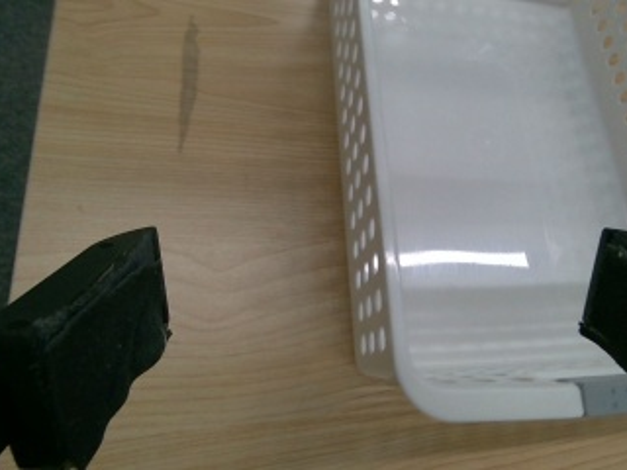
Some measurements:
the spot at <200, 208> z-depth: 8.7 inches
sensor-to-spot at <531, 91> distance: 11.2 inches
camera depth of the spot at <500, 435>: 8.2 inches
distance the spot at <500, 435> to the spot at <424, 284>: 3.3 inches
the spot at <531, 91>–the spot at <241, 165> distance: 8.1 inches
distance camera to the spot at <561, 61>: 11.8 inches
